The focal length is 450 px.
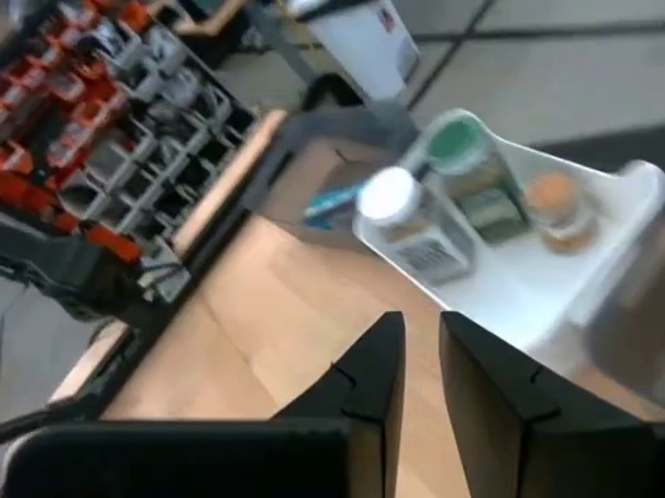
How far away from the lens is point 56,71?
1.888m

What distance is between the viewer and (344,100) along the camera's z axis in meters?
0.701

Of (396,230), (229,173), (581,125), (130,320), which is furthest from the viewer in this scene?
(581,125)

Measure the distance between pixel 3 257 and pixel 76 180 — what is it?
1.728 m

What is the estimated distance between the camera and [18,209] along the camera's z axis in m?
2.273

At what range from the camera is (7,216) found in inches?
90.28

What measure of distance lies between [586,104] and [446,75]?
77.7cm

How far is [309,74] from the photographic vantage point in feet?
8.716

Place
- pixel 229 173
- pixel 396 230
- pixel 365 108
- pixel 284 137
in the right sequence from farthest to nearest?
pixel 229 173 > pixel 284 137 > pixel 365 108 > pixel 396 230

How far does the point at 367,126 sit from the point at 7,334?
4320 mm

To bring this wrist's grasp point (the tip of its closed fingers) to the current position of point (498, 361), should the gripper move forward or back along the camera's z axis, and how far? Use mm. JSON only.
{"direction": "back", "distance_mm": 34}

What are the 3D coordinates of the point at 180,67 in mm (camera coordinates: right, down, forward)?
(-658, -799, 2031)

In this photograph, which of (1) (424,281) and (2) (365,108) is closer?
(1) (424,281)

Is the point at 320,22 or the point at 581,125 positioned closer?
the point at 581,125

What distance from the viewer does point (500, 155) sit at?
0.314 m

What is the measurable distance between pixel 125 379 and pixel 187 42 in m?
1.938

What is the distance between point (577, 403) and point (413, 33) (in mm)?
2770

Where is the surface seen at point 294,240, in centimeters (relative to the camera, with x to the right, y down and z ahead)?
(-4.6, -1.1, 57.5)

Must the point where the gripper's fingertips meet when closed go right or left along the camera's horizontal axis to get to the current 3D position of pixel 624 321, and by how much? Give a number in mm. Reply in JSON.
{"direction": "right", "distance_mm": 144}

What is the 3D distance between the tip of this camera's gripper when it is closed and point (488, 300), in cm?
26.1

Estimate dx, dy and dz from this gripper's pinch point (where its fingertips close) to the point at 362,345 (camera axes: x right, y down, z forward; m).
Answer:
(-0.016, -0.001, -0.024)

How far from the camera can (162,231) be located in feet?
7.409

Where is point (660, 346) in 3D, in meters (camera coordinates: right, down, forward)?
(0.200, 0.060, 0.253)

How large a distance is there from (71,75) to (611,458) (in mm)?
2276

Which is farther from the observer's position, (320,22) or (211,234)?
(320,22)

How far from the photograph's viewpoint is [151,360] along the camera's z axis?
64.3cm

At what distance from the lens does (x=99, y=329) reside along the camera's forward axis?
2.644ft
